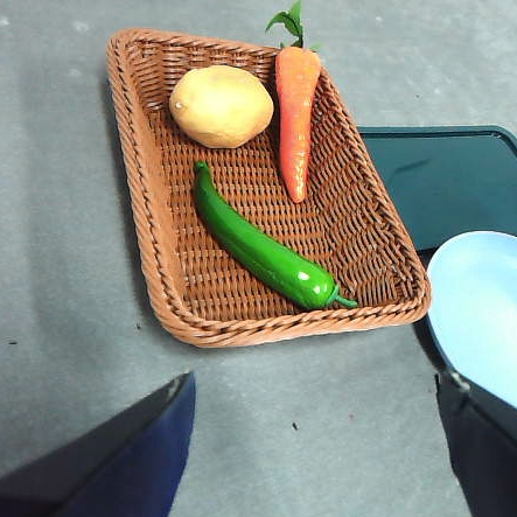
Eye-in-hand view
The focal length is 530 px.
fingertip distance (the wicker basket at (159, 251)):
0.223 m
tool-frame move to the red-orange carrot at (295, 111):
left: 0.020 m; up: 0.049 m; forward: 0.354 m
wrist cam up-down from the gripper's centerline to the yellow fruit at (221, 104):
up: 0.056 m
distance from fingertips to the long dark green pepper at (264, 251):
0.247 m
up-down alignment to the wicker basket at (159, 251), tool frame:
down: 0.026 m
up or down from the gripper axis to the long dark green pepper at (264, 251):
down
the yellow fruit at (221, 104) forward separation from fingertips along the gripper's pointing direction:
0.314 m
